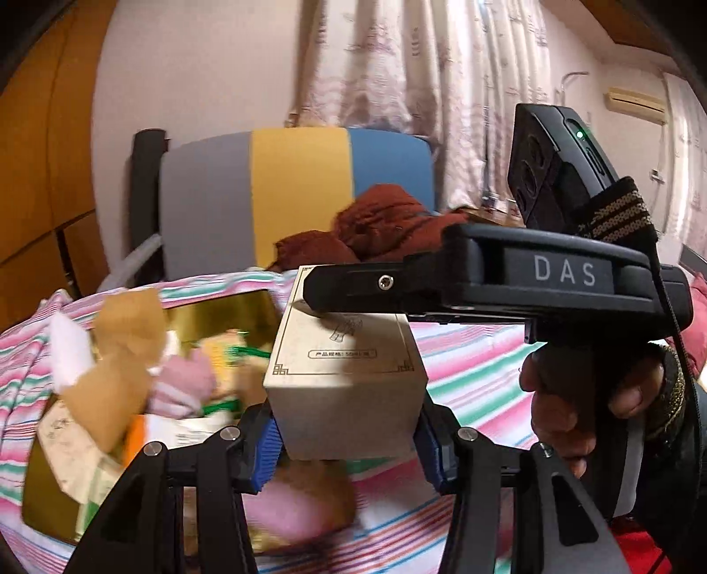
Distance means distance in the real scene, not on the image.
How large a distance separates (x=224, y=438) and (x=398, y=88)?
1324 millimetres

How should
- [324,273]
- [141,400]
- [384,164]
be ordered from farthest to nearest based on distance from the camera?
[384,164]
[141,400]
[324,273]

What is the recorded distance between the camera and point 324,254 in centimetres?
55.4

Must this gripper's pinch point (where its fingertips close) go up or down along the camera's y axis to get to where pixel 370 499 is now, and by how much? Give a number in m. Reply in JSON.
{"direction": "down", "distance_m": 0.097}

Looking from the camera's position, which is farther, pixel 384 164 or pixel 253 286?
pixel 384 164

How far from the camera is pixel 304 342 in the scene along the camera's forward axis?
0.098 meters

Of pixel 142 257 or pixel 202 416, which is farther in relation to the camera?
pixel 142 257

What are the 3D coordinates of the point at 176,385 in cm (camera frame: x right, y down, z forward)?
(-12.5, 5.6, 16.4)

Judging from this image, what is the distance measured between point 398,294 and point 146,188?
1.183 meters

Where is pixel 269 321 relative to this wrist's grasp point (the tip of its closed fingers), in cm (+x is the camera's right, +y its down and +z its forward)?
(-9.4, -2.0, 18.4)

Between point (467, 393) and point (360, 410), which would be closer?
point (360, 410)

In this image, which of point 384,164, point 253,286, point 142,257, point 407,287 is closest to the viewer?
point 407,287

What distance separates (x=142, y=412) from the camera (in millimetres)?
141

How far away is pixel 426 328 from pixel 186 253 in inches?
35.23

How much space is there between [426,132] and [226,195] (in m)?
0.886

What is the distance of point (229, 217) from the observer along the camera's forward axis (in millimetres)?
862

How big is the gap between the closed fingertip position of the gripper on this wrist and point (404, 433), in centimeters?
4.3

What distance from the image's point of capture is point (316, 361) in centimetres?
9.1

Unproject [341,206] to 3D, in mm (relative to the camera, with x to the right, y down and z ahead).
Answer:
(-23, -377, 953)

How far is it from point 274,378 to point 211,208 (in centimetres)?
95.9

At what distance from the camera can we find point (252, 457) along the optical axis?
0.232 feet

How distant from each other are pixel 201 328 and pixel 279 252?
0.425 metres

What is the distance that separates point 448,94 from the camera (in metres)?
0.849

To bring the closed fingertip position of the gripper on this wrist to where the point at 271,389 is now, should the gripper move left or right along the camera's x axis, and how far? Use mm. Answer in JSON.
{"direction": "left", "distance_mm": 25}

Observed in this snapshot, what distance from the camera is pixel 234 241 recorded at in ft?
2.921

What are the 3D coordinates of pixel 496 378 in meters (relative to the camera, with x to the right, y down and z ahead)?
(0.166, 0.078, 0.264)

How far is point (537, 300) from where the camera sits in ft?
0.157
